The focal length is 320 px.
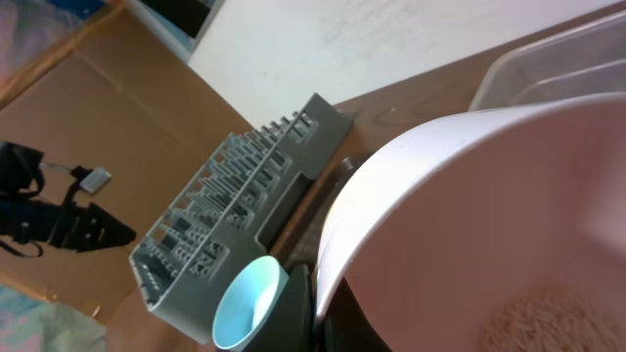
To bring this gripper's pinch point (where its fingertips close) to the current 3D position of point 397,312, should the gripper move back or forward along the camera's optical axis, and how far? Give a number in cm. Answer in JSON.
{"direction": "forward", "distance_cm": 3.5}

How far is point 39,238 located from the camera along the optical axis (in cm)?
44.1

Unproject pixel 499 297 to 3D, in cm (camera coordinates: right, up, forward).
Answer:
(8.3, -5.4, 13.8)

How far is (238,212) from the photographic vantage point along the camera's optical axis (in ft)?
1.715

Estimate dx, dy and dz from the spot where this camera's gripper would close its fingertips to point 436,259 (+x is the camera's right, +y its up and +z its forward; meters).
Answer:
(0.055, -0.002, 0.041)

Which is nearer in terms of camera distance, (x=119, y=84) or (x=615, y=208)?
(x=615, y=208)

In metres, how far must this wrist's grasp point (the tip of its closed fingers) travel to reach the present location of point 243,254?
0.440

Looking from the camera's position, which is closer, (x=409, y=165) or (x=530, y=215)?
(x=409, y=165)

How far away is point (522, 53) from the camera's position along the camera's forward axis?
0.240m

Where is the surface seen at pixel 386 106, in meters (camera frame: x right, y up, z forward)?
(0.143, 0.127, 0.590)

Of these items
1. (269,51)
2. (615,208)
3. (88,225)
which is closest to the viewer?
(615,208)

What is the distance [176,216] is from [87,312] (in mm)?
424

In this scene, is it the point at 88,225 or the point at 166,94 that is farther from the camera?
the point at 166,94

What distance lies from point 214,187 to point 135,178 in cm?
30.1

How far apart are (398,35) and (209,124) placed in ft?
2.459

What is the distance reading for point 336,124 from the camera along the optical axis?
633 millimetres

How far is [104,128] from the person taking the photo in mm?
922

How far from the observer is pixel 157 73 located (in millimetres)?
1006

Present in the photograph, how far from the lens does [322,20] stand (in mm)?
612

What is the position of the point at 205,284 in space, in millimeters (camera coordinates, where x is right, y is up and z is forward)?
(-158, -166, 479)

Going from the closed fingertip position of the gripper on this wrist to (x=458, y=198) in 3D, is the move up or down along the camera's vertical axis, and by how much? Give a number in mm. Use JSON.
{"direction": "up", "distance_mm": 25}

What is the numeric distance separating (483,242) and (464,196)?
0.084 feet

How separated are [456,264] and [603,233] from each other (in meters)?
0.053

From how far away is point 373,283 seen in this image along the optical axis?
0.405ft

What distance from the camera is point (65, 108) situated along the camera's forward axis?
0.867 m

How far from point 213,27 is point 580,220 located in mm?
898

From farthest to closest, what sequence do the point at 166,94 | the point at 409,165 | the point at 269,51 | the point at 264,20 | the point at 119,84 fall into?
the point at 166,94
the point at 119,84
the point at 269,51
the point at 264,20
the point at 409,165
